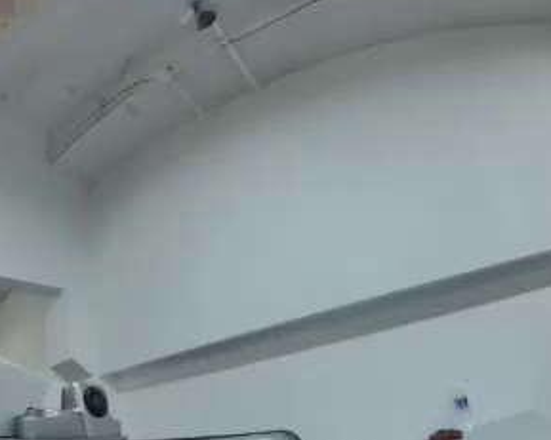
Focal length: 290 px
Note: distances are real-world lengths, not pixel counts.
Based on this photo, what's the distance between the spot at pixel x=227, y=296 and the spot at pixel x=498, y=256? 1.28 metres
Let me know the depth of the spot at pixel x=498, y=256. 1.00 metres
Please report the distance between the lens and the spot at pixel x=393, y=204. 1.27 metres
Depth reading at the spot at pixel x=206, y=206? 1.71 metres
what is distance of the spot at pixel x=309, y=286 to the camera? 1.26 metres
